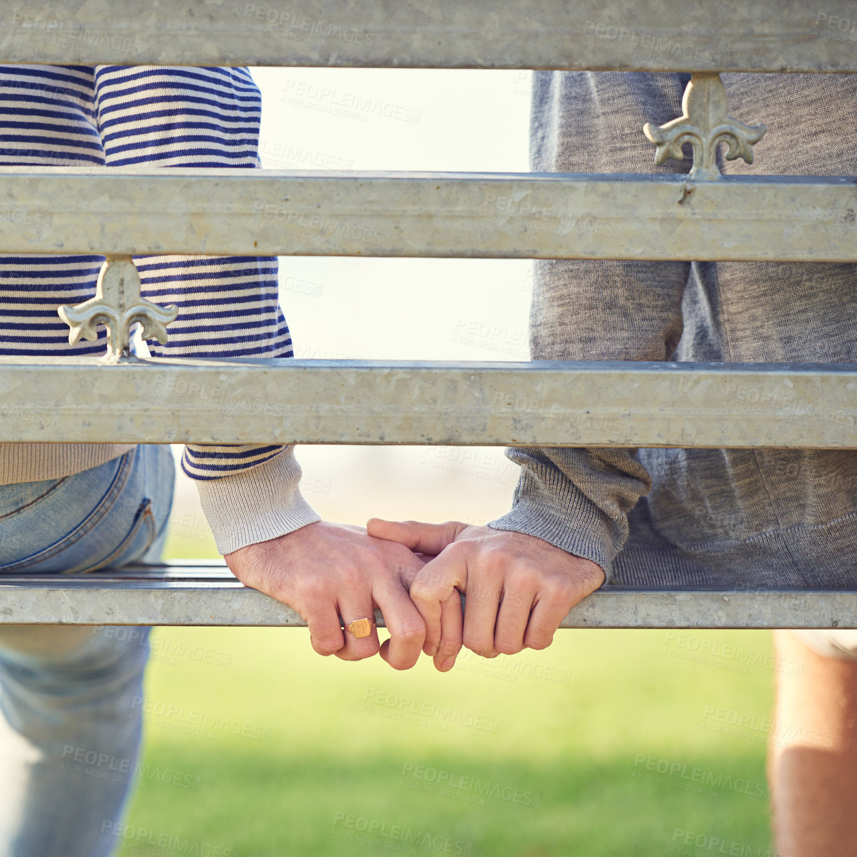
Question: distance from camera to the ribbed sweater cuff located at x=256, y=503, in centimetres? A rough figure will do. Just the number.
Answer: 81

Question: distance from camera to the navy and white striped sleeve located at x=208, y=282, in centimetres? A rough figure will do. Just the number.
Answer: 78

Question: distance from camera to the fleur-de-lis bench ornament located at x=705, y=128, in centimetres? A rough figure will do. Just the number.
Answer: 68

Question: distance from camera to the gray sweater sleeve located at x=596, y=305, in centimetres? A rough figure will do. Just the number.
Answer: 89

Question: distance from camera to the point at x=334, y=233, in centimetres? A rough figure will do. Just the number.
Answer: 68

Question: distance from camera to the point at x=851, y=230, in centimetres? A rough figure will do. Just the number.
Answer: 68

